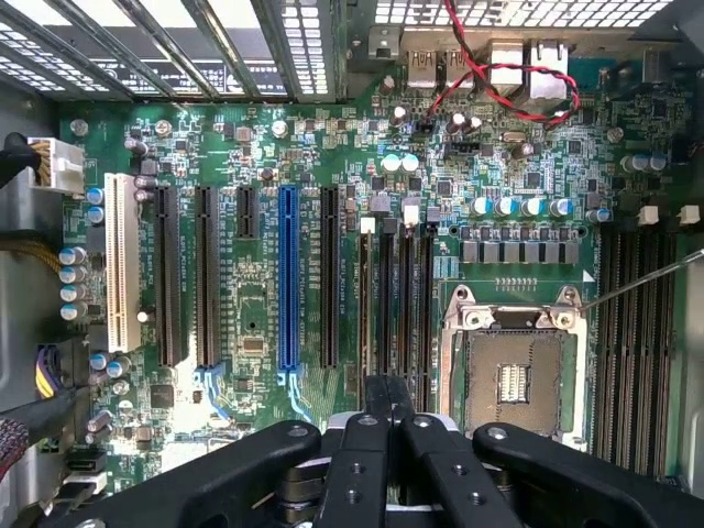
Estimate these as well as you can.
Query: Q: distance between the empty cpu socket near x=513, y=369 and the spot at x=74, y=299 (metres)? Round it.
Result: 0.23 m
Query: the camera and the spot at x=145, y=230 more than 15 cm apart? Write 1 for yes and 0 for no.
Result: 1
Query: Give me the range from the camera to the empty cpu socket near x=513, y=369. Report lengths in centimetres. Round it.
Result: 23 cm
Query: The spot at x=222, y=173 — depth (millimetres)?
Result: 220 mm
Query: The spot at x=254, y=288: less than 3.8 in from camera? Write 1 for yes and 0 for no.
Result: 0
